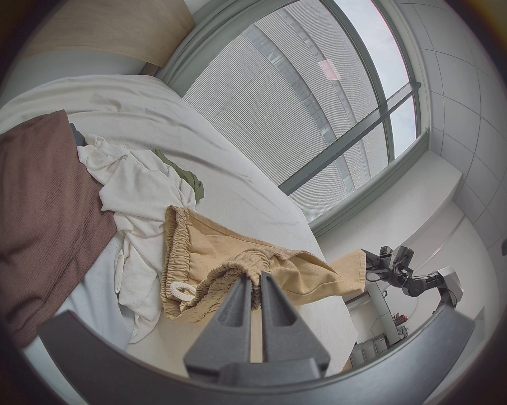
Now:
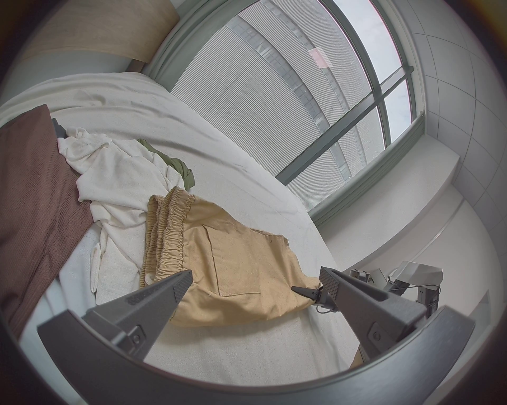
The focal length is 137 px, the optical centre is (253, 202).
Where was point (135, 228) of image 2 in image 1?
[155, 238]
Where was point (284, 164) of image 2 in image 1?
[287, 174]
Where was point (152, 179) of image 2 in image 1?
[168, 193]
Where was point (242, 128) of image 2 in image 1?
[249, 137]
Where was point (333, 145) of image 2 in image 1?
[338, 157]
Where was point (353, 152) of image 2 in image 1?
[356, 166]
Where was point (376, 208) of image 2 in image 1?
[376, 223]
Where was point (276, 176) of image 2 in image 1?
[279, 185]
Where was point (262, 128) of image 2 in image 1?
[269, 138]
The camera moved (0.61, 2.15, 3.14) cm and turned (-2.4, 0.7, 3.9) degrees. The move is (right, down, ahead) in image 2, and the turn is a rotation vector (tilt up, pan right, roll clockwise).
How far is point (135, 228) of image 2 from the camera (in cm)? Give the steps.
Match in image 1: (155, 238)
Lens distortion: too large to triangulate
Depth ≈ 13.2 cm
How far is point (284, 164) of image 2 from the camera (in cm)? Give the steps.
Match in image 1: (287, 174)
Lens distortion: small
With the camera's turn undone = (287, 174) rotated by (2.4, -0.7, -3.9) degrees = (283, 166)
Shift in y = 166 - 164 = 2 px, too small to triangulate
Depth ≈ 143.2 cm
